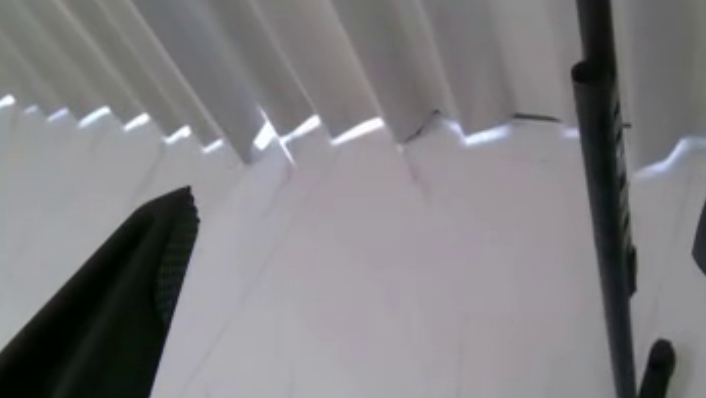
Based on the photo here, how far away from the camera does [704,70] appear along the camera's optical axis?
114.6 cm

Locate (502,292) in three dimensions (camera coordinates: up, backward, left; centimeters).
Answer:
(-17.4, -120.1, -27.8)

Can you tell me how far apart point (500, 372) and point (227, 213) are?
30.61 inches

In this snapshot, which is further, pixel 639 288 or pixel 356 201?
pixel 356 201

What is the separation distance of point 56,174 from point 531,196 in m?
1.36

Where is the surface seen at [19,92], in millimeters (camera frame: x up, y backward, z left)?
(332, -2162, 1045)

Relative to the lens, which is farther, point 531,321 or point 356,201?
point 356,201

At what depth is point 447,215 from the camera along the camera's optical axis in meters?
1.36

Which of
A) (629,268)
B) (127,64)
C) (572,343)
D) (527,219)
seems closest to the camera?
(629,268)

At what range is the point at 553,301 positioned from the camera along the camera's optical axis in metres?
1.16

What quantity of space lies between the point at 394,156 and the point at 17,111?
141.9 centimetres

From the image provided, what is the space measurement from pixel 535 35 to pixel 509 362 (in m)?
0.61

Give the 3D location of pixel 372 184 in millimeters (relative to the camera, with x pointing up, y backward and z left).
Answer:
(30, -1488, -47)

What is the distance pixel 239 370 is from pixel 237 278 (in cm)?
22.6

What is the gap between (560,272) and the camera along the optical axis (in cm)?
118.8

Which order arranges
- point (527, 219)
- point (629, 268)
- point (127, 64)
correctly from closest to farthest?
1. point (629, 268)
2. point (527, 219)
3. point (127, 64)

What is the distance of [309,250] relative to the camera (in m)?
1.44

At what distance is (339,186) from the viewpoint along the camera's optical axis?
1519mm

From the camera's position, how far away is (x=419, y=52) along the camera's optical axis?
4.624 feet

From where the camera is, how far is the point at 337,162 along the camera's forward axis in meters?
1.57

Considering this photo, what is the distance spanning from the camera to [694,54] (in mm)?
1127

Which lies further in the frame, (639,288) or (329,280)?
(329,280)

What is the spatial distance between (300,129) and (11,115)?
114.1 cm
